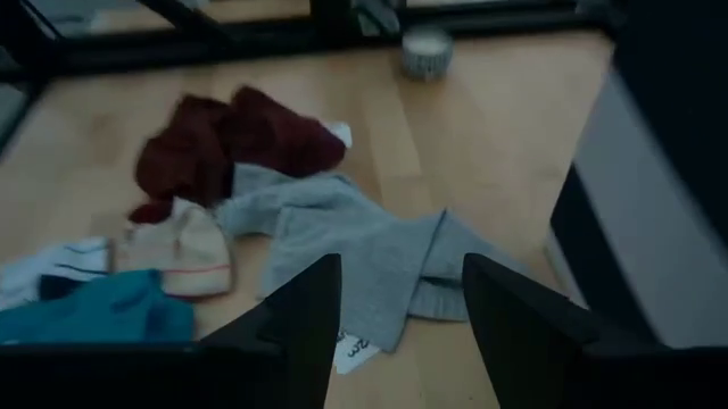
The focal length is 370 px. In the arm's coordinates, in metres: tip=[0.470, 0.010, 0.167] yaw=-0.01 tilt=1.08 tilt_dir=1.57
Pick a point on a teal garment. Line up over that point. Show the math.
Teal garment: pixel (120, 310)
Where the gripper would land: (391, 404)
Error right in the image ≈ -0.174 m
Error up in the image ≈ 0.047 m
Image right, in the arm's axes = (cos(yaw), sin(yaw)) = (cos(-0.01), sin(-0.01)) = (1.000, -0.010)
Image up, in the arm's axes = (-sin(yaw), cos(yaw)) = (0.010, 1.000)
Move = error right × image right + error up × image up = -0.174 × (1.000, -0.010) + 0.047 × (0.010, 1.000) = (-0.174, 0.049) m
Goal = tip + move = (0.470, 0.010) + (-0.174, 0.049) = (0.296, 0.059) m
Distance to move = √((-0.174)² + 0.049²) = 0.181 m
Already lined up (within 0.02 m)? 0.181 ≥ 0.02, so no
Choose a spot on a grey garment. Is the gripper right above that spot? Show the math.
Grey garment: pixel (400, 253)
Where the gripper would land: (391, 404)
Error right in the image ≈ 0.009 m
Error up in the image ≈ 0.085 m
Image right, in the arm's axes = (cos(yaw), sin(yaw)) = (cos(-0.01), sin(-0.01)) = (1.000, -0.010)
Image up, in the arm's axes = (-sin(yaw), cos(yaw)) = (0.010, 1.000)
Move = error right × image right + error up × image up = 0.009 × (1.000, -0.010) + 0.085 × (0.010, 1.000) = (0.010, 0.085) m
Goal = tip + move = (0.470, 0.010) + (0.010, 0.085) = (0.480, 0.095) m
Distance to move = √(0.010² + 0.085²) = 0.086 m
Lined up (within 0.02 m)? 0.086 ≥ 0.02, so no
